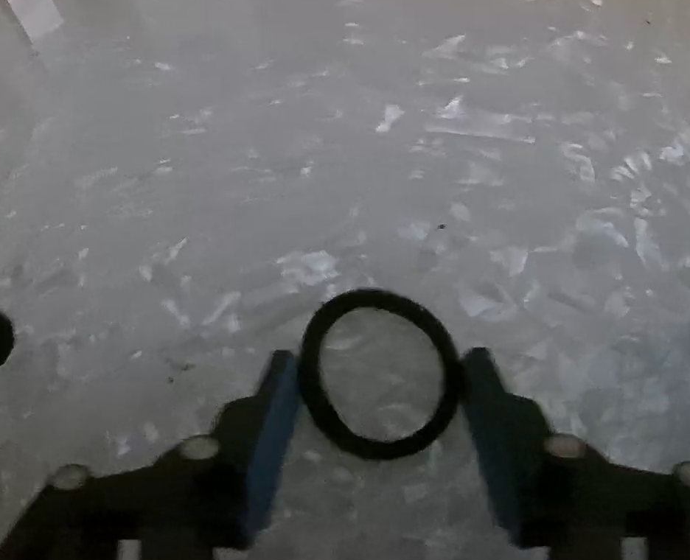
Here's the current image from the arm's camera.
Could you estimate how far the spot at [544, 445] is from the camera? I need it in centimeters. 8.1 centimeters.
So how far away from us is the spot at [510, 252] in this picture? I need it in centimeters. 15.1 centimeters.
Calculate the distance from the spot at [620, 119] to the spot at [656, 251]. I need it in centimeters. 6.9 centimeters.
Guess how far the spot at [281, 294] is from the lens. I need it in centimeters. 15.3 centimeters.
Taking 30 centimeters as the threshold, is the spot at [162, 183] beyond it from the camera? No.
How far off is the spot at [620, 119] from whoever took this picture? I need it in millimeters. 170 millimeters.
